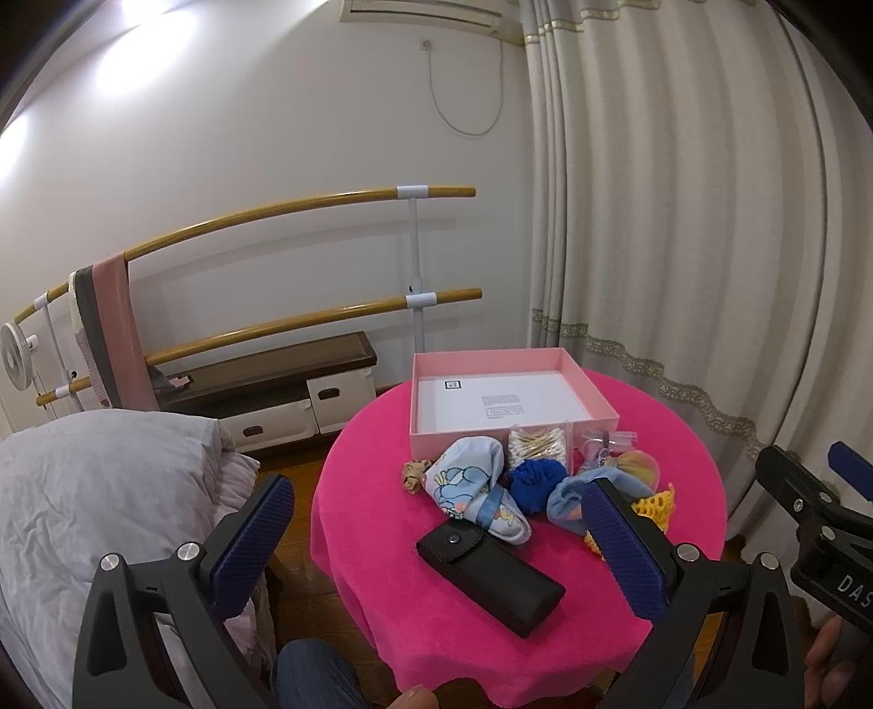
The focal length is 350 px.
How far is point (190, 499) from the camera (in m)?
0.502
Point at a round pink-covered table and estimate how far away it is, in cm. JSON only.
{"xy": [437, 644], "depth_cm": 27.4}
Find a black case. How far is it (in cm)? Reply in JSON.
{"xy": [491, 578], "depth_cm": 30.4}
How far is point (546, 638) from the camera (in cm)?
26.2
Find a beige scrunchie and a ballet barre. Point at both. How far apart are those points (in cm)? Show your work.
Beige scrunchie: at (414, 474), depth ≈ 47.1 cm
Ballet barre: at (273, 214), depth ≈ 125.5 cm
Difference in the image plane ≈ 109.3 cm
Depth difference = 125.5 − 47.1 = 78.4 cm
Total distance = √(difference in the image plane² + depth difference²) = √(109.3² + 78.4²) = 134.5 cm
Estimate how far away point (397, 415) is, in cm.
62.6
